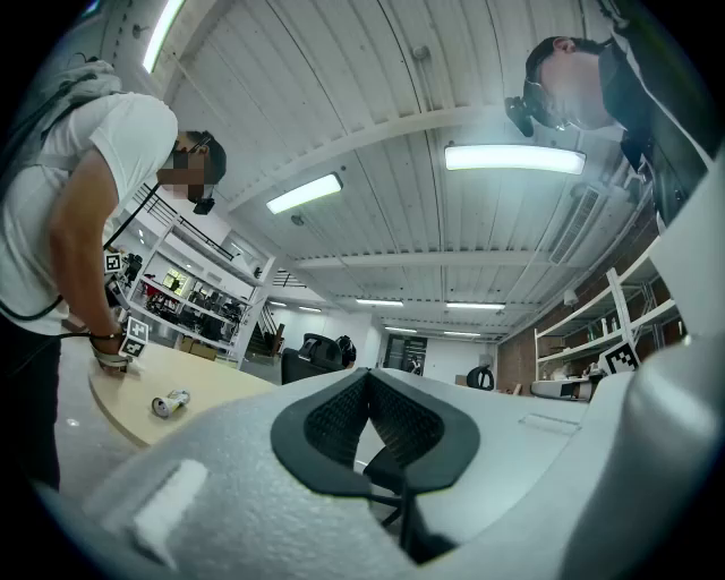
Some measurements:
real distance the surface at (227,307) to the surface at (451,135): 359 cm.
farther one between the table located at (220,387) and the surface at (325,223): The surface at (325,223).
